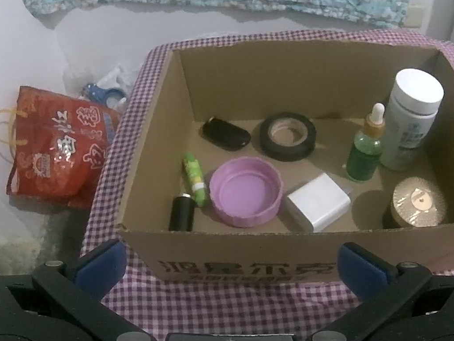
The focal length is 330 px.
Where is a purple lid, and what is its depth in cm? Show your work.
Location: (246, 185)
Opposite edges: (211, 200), (282, 182)
Span in pixels = sqrt((282 - 211)^2 + (200 - 182)^2) = 73 px
Physical span: about 7.0 cm
Depth = focal length * physical span / span in pixels = 330 * 7.0 / 73 = 31.6 cm
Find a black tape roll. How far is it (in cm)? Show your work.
Location: (288, 135)
Opposite edges: (259, 136), (316, 136)
Span in pixels = 316 - 259 = 57 px
Physical span: about 6.2 cm
Depth = focal length * physical span / span in pixels = 330 * 6.2 / 57 = 35.9 cm
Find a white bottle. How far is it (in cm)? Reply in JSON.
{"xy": [418, 93], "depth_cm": 25.7}
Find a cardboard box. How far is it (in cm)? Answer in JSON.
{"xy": [330, 81], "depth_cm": 34.7}
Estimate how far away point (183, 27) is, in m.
0.961
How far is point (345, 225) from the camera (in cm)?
30.0
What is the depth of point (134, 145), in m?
0.394
